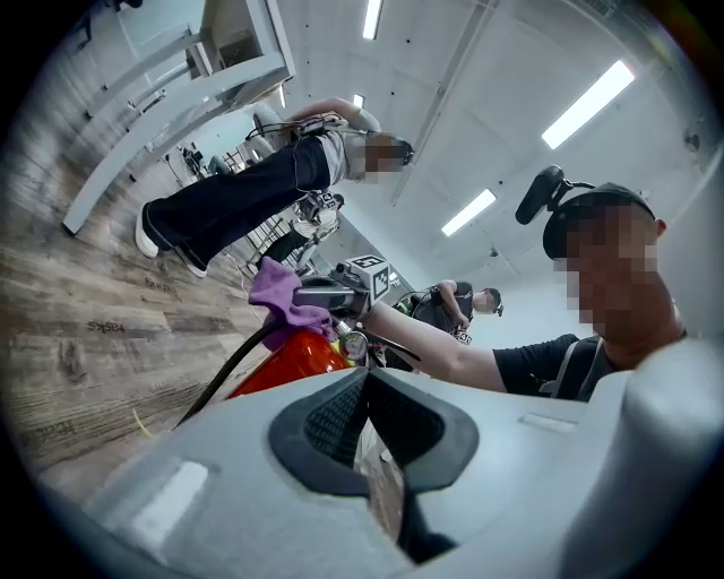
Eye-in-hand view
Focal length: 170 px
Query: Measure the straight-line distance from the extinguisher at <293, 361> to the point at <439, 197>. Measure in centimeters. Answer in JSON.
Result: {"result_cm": 365.0}
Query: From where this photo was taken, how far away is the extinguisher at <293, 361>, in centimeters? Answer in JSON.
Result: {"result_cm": 17.4}
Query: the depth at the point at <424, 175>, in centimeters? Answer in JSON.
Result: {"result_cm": 288.3}
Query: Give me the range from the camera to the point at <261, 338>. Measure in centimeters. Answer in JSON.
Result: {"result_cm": 20.7}
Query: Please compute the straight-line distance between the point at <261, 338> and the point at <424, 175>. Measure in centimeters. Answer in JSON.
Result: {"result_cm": 368.9}
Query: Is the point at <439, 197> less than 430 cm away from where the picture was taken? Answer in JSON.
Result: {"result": true}
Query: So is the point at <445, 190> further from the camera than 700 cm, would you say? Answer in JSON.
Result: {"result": false}
